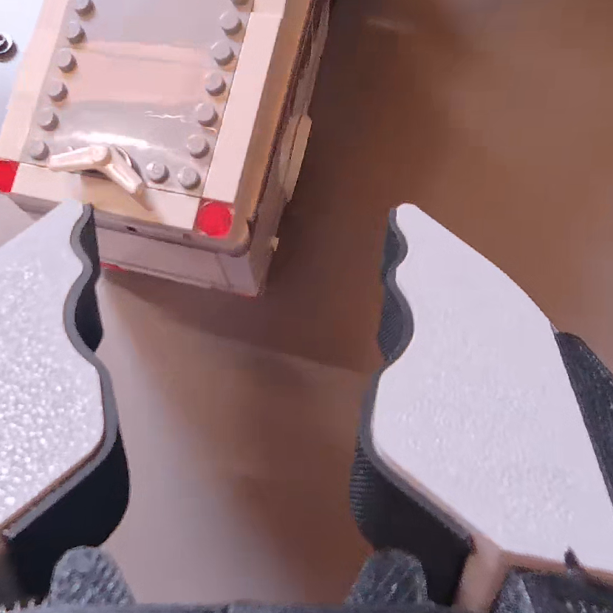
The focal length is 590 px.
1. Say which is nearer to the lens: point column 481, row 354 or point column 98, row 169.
Point column 481, row 354
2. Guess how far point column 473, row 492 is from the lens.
About 2.8 in
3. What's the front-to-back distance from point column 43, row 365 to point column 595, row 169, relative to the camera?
About 5.6 in
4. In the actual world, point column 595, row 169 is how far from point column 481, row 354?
About 6.4 in
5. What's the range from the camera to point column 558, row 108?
About 9.0 in
